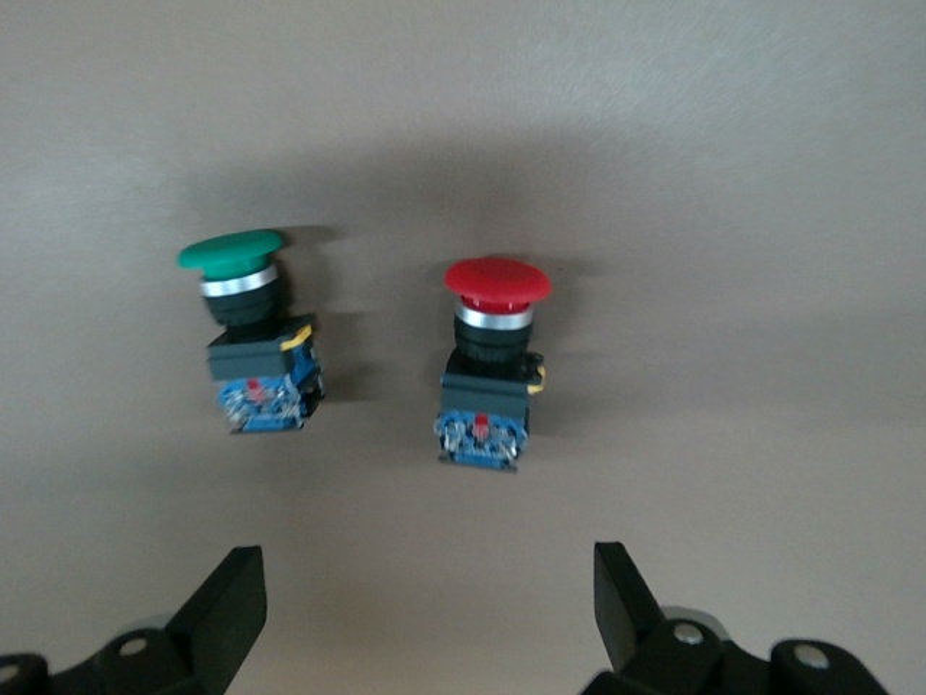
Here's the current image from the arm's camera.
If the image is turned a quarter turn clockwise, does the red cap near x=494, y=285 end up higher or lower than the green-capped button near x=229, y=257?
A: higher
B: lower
B
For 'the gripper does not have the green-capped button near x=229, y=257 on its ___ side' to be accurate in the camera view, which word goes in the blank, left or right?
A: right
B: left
A
